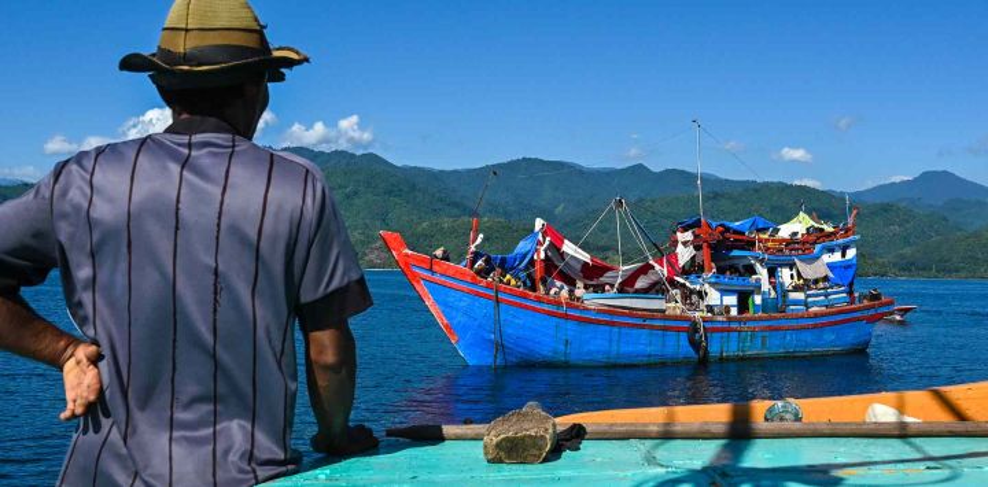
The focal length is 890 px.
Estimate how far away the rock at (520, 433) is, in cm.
324.2
